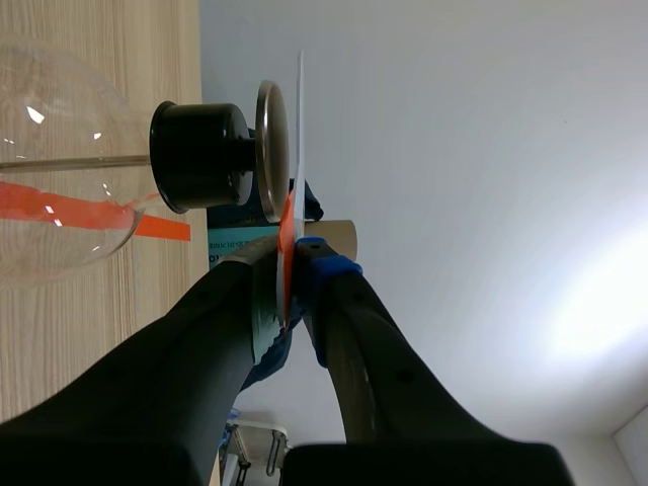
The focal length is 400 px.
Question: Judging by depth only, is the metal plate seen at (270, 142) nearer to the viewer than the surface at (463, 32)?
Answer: yes

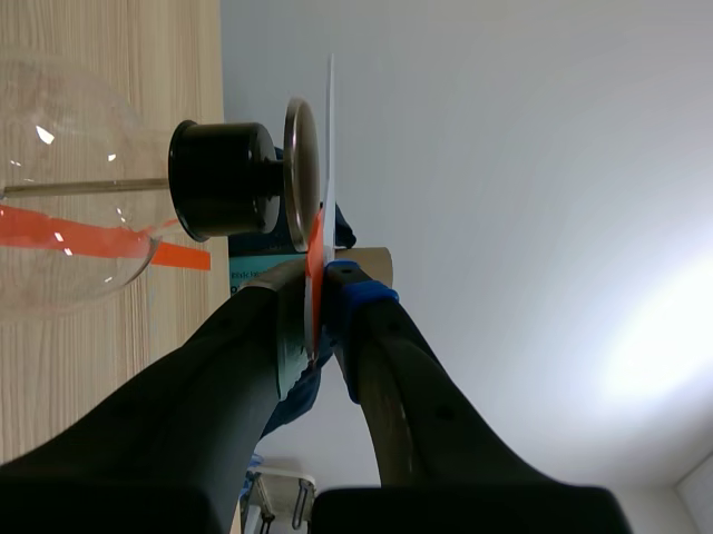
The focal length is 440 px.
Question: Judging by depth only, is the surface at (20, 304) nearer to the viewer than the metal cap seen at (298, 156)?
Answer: no

